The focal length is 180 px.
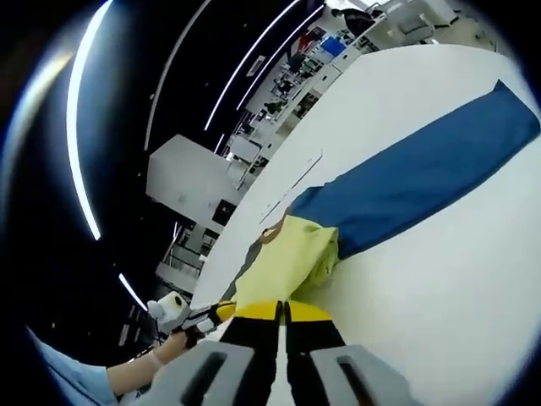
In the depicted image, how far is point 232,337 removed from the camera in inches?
2.66

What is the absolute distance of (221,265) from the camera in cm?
80.9

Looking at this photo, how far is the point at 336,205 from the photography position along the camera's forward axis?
247mm

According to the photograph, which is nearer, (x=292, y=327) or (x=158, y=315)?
(x=292, y=327)

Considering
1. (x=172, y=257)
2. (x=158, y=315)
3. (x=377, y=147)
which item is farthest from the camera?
(x=172, y=257)

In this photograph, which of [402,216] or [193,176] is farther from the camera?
[193,176]

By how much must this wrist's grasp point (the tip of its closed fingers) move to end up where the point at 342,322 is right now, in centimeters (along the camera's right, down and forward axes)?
(5.0, 4.8, 1.4)

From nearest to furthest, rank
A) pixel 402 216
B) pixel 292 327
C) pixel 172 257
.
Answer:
pixel 292 327
pixel 402 216
pixel 172 257

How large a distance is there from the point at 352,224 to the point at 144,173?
375.4 cm

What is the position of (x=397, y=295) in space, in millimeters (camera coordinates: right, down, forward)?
(95, 64, 110)

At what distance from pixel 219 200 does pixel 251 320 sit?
9.692ft

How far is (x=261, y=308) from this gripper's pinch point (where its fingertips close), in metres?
0.04

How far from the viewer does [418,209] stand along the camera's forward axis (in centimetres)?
12.5

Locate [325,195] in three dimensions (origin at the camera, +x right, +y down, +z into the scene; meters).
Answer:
(0.076, -0.033, 0.288)

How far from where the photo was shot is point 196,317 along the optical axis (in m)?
0.29

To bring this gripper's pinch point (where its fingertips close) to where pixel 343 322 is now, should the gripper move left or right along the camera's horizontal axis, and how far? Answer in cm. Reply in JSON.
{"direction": "right", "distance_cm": 5.0}

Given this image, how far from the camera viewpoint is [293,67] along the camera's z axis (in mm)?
4037

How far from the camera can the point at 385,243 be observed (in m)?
0.15

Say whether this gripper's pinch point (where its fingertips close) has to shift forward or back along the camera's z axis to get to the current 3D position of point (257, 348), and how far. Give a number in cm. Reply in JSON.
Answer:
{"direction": "back", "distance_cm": 6.6}

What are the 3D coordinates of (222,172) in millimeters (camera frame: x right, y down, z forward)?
(-1017, -770, 3037)

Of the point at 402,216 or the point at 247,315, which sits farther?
the point at 402,216

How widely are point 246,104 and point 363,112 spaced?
686.1 cm

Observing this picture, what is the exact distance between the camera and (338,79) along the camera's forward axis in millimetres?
636

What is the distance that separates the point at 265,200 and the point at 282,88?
536.0 centimetres

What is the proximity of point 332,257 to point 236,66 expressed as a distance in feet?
16.45

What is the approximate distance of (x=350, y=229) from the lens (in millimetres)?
197

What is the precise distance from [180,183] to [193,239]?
341.1 centimetres
